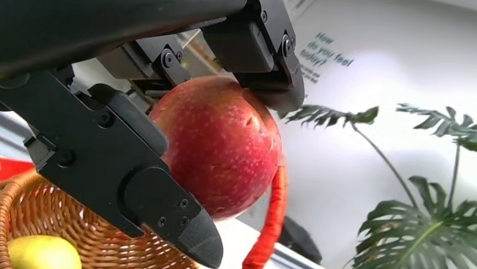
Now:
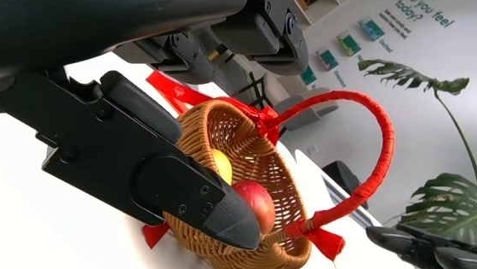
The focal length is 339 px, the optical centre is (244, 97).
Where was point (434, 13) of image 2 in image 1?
[335, 56]
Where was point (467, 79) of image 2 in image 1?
[376, 108]
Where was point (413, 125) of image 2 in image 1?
[343, 161]
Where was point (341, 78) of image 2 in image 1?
hidden
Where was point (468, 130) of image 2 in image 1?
[390, 154]
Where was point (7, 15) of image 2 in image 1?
on the gripper
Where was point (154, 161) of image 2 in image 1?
on the gripper
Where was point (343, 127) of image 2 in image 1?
hidden
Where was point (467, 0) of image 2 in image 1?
[358, 41]
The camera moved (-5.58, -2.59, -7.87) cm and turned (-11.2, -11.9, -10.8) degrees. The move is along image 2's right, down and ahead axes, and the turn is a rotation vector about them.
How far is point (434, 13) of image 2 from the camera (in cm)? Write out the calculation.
Match in image 1: (335, 56)
Lens distortion: small
Corrected for the turn = (335, 56) rotated by (11.2, 11.9, 10.8) degrees = (436, 7)
Shift in y = 7 - 13 = -6 px, too small to triangulate
Depth by eye ≈ 319.5 cm
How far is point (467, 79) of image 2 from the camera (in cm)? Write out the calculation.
Match in image 1: (376, 108)
Lens distortion: small
Corrected for the turn = (376, 108) rotated by (11.2, 11.9, 10.8) degrees = (468, 74)
Shift in y = 74 - 79 = -5 px, too small to triangulate
Depth by eye ≈ 182.7 cm
